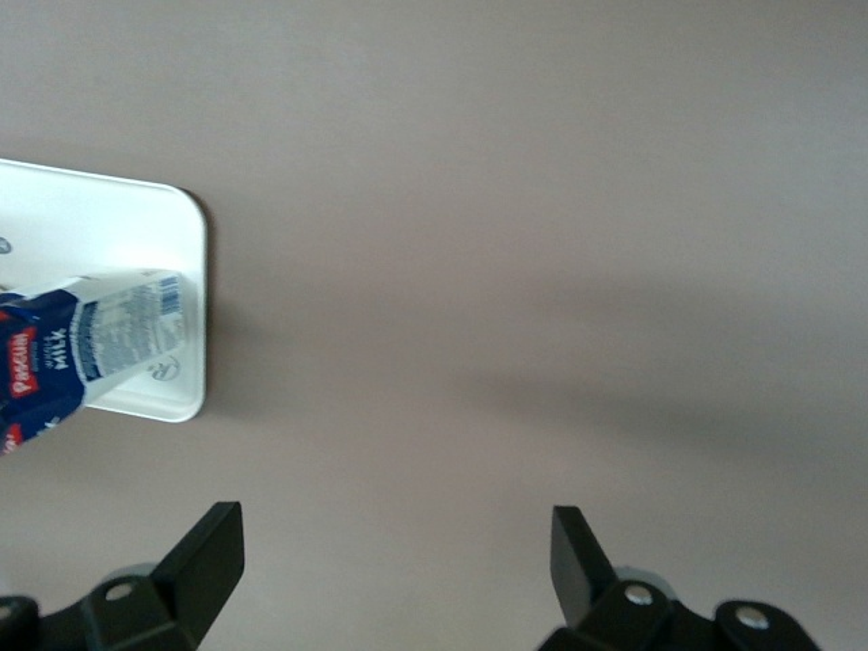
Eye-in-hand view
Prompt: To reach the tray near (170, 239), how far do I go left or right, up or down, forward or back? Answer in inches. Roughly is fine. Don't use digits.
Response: Left nine inches, up four inches, forward twelve inches.

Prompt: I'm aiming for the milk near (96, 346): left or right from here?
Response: Left.

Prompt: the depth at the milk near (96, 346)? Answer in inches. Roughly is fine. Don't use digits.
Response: Fifteen inches.

